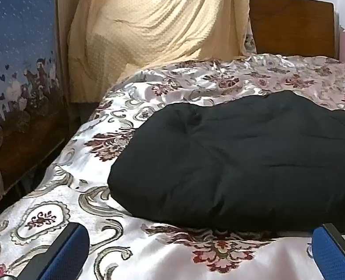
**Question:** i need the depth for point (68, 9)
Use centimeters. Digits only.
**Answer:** 143.8

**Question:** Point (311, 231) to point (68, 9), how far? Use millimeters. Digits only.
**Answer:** 1674

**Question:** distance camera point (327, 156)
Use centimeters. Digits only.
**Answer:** 30.1

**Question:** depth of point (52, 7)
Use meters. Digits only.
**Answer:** 1.170

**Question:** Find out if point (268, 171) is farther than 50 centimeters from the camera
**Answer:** No.

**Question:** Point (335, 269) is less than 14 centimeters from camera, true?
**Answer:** Yes.

